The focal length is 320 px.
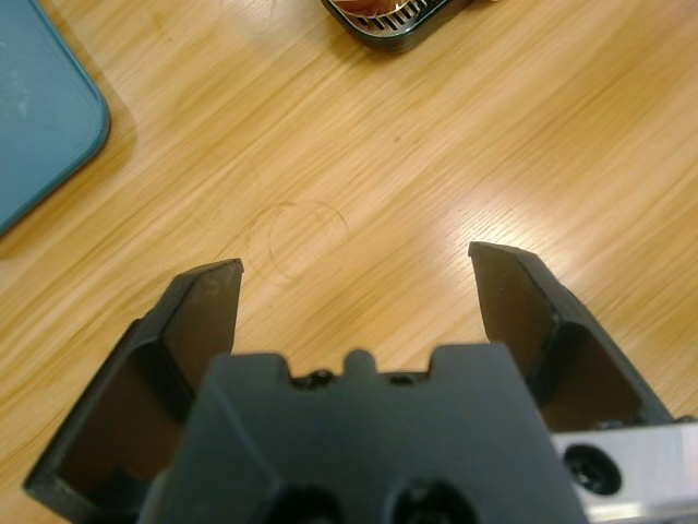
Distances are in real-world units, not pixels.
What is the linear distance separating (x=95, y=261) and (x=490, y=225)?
0.28 m

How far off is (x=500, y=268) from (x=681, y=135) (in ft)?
0.81

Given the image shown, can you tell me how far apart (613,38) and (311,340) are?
12.28 inches

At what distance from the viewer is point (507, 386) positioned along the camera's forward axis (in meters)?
0.05

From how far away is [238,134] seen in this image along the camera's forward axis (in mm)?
233

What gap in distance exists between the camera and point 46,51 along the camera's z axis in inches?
9.23

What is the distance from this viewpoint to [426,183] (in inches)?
9.05

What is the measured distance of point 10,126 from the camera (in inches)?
9.19

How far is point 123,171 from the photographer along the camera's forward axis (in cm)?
23.3

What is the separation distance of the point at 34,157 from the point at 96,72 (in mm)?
78

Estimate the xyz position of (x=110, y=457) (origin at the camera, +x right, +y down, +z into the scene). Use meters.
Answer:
(-0.048, 0.034, 0.062)

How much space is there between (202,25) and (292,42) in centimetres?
6.9

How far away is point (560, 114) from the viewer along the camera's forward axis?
9.02 inches

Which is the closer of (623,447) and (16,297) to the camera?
(623,447)

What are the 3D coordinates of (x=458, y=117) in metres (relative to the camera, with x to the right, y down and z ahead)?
(0.073, -0.118, 0.231)

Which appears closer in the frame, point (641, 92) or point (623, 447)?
point (623, 447)

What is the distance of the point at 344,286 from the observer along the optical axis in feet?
0.75

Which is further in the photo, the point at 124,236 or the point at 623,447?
the point at 124,236

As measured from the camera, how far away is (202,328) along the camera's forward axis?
93 millimetres

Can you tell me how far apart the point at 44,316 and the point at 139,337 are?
237mm

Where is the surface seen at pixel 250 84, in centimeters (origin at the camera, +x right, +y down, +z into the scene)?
(-7.7, -14.3, 23.4)
